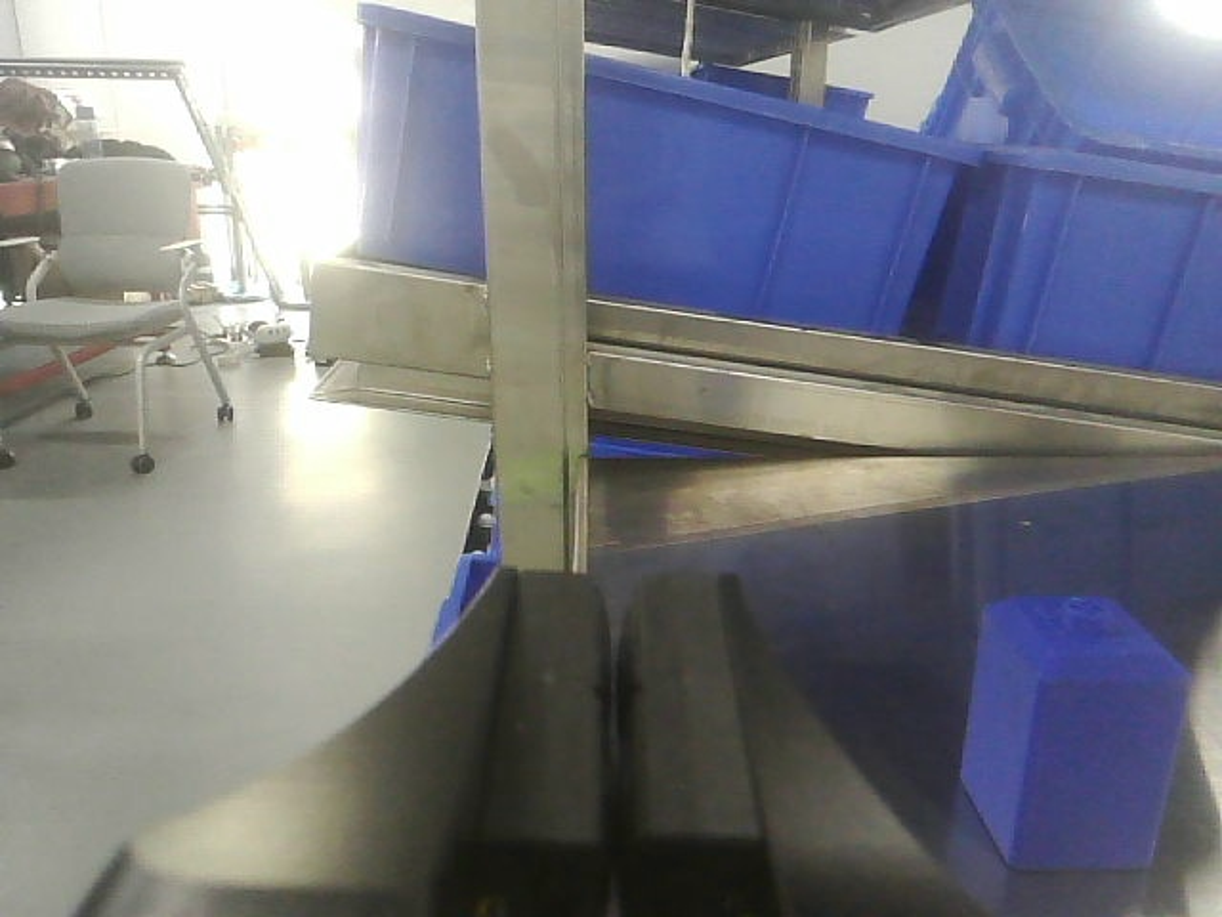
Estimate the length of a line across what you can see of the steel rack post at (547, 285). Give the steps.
Actual size ≈ 6.2 cm
Opposite edges: (487, 287), (584, 285)
Size in pixels = √((584 - 487)² + (287 - 285)²) = 97 px
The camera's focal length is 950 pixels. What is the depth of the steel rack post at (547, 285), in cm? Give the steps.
Distance = focal length × actual size / size in pixels = 950 × 6.2 / 97 = 60.7 cm
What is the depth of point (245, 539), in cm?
213.9
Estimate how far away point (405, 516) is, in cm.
223.8
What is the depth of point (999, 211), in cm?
69.7
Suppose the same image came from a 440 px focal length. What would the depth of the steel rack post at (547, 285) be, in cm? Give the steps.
Distance = focal length × actual size / size in pixels = 440 × 6.2 / 97 = 28.1 cm
